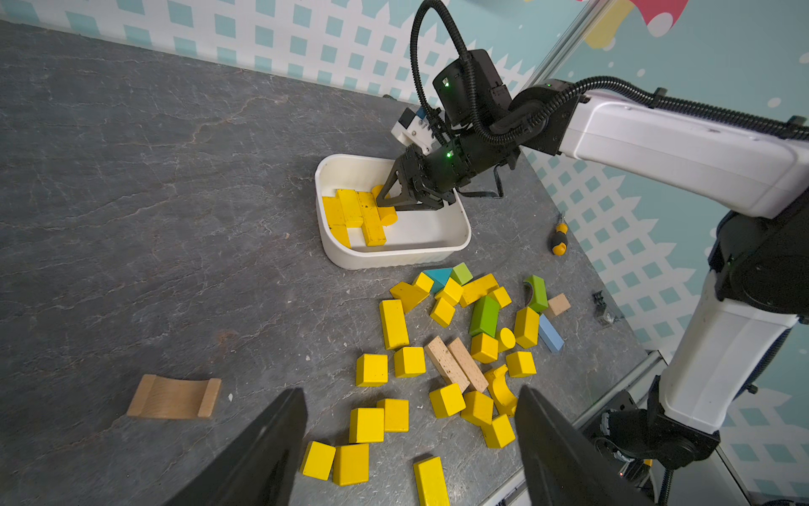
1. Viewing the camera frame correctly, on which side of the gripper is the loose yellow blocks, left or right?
Left.
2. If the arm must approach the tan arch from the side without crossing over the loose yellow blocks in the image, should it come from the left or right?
Left.
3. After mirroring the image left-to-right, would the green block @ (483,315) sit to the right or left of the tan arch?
Left.
